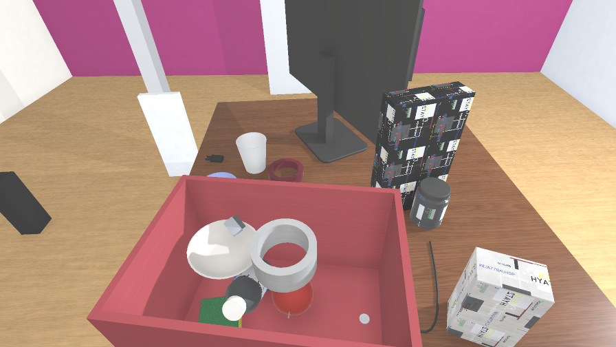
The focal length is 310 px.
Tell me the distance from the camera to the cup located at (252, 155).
0.85 m.
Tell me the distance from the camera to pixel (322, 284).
0.63 m.
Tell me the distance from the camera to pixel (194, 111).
2.73 m.
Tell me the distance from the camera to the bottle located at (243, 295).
0.45 m.
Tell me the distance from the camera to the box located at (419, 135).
0.63 m.
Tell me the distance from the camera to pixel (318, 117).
0.98 m.
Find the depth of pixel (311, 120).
1.12 m.
